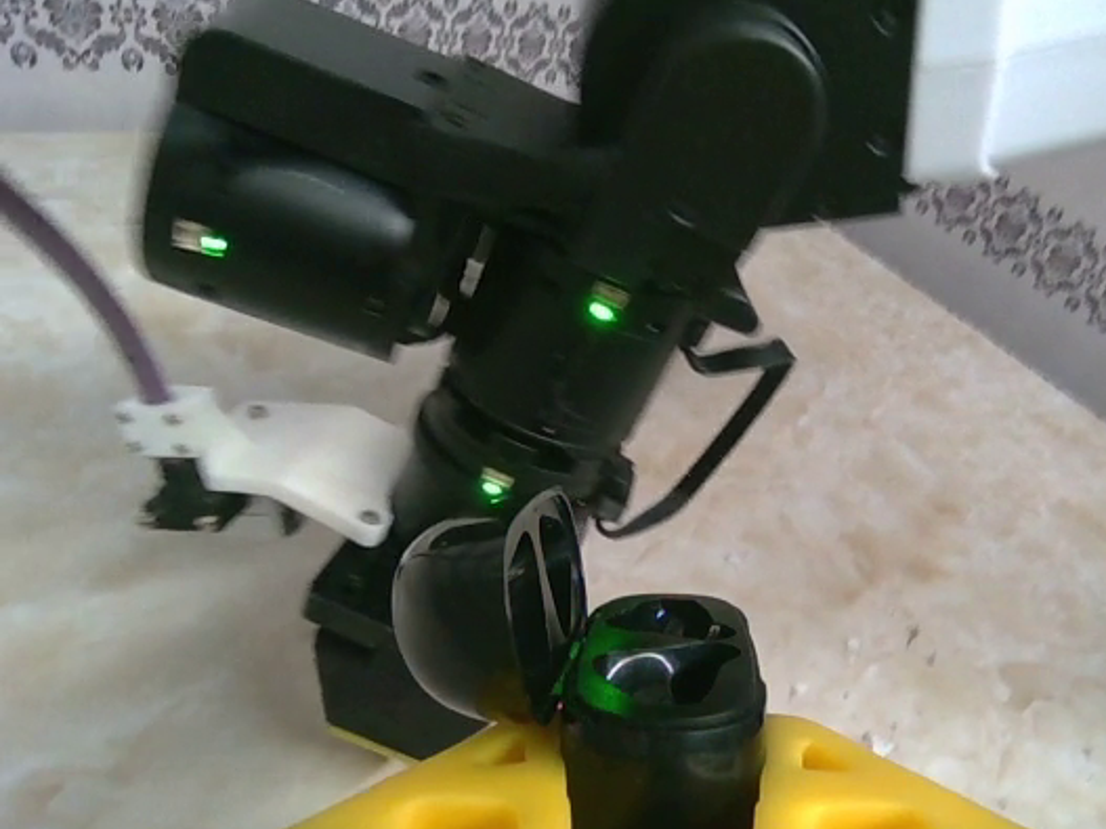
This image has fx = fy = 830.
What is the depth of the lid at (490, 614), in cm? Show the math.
Physical size ≈ 2.0 cm
Edge pixels: (490, 519), (490, 718)
Size in the image = 718 − 519 = 199 px
Distance = focal length × physical size ÷ size in the image = 830 × 2.0 ÷ 199 = 8.3 cm
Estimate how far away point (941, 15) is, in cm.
15.1
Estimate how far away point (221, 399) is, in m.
0.403
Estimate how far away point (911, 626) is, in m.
0.437
